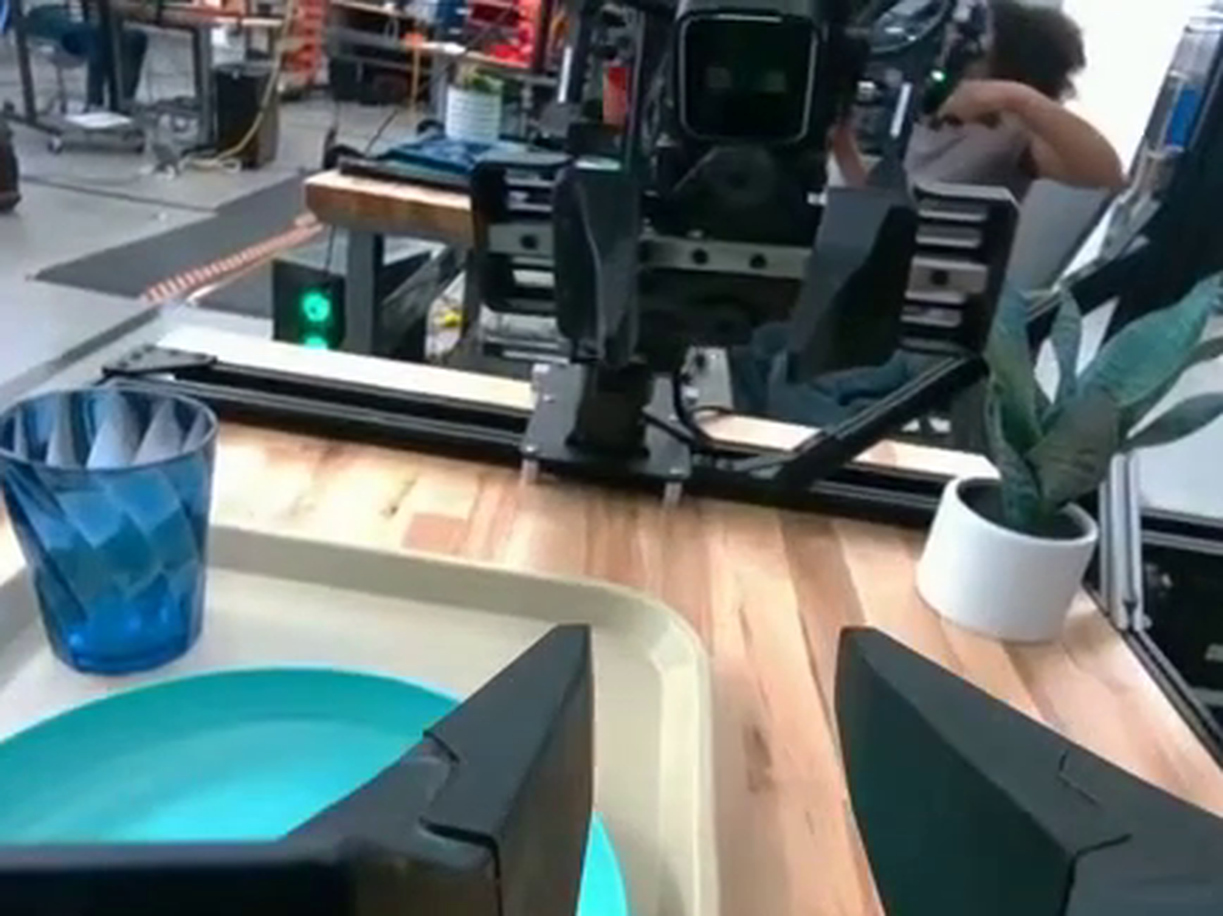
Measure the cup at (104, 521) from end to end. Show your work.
True size: about 13.3 cm
Edge pixels: (104, 387), (104, 672)
Size in the image = 672 - 387 = 285 px
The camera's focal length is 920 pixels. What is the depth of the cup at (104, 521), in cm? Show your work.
Depth = focal length * true size / size in the image = 920 * 13.3 / 285 = 42.9 cm
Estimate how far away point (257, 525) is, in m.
0.515
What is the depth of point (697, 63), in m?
0.288
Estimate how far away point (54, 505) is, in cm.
37.8
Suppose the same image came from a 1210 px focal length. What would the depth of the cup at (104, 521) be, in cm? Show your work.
Depth = focal length * true size / size in the image = 1210 * 13.3 / 285 = 56.5 cm
